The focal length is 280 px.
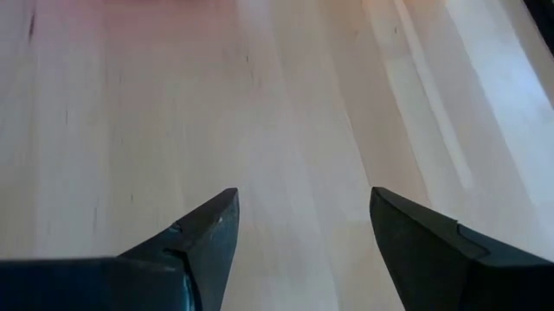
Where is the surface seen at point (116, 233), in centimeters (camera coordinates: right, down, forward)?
(-10.7, 5.3, 18.8)

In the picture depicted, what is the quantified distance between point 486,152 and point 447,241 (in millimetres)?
233

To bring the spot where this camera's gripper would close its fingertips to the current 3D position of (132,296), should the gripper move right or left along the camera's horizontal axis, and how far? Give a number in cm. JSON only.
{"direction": "left", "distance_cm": 3.2}

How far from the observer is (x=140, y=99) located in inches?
8.57

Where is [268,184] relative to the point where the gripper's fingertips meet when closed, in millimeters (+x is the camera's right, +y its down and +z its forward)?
(-16, 4, 103)

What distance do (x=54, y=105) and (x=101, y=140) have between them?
4.5 centimetres

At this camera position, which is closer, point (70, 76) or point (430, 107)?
point (70, 76)

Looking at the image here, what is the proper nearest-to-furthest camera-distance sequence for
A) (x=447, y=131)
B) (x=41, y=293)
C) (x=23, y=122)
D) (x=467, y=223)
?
(x=41, y=293)
(x=23, y=122)
(x=467, y=223)
(x=447, y=131)

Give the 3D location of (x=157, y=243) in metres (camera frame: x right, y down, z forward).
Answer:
(-0.028, 0.020, 0.065)

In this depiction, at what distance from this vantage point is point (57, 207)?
0.188m

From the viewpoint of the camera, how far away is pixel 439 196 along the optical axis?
22.9 cm

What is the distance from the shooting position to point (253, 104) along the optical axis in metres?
0.230

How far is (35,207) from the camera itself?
186 millimetres

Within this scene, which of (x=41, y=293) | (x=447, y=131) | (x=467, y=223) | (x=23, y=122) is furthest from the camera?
(x=447, y=131)

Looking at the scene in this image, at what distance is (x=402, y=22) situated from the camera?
0.910 feet

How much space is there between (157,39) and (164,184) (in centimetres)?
12.4

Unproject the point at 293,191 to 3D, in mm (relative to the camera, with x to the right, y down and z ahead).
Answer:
(13, 27, 213)

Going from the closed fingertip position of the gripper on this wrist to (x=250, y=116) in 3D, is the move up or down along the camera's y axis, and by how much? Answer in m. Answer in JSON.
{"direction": "up", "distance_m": 0.049}

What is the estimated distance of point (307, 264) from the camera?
0.199 m

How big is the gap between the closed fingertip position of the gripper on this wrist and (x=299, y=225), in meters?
0.103

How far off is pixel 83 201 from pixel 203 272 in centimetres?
16.6

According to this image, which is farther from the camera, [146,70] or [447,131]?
[447,131]

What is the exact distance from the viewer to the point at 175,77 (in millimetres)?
227

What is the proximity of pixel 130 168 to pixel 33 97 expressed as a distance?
9.2 centimetres

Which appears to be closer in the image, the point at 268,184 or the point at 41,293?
the point at 41,293

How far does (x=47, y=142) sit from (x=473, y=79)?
0.365m

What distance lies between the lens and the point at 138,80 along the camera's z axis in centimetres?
22.2
